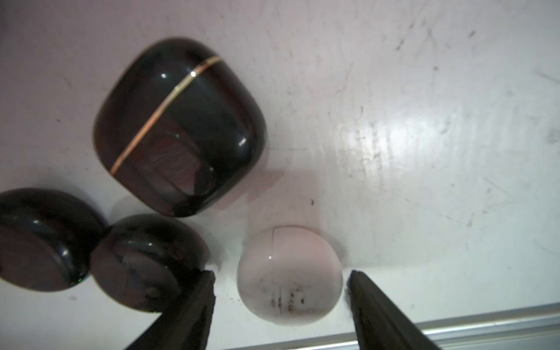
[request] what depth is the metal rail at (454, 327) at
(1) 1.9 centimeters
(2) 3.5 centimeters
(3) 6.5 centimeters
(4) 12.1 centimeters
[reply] 4
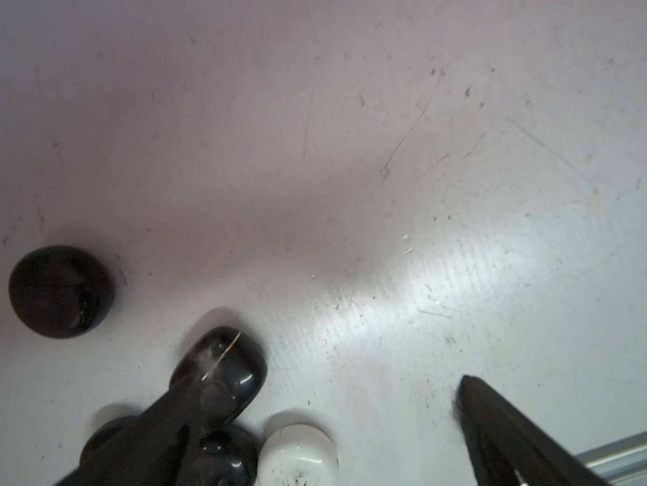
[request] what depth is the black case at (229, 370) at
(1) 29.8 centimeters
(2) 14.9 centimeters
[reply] 2
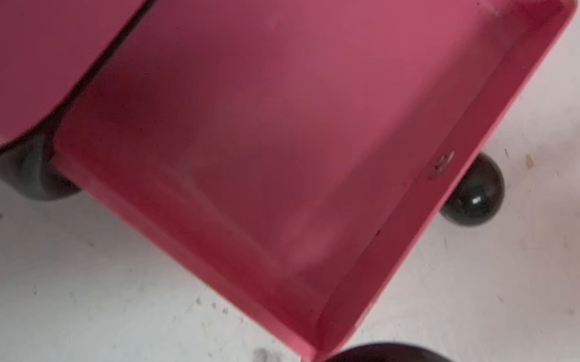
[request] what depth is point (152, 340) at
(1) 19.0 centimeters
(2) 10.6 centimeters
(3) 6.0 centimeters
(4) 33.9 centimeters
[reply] 1
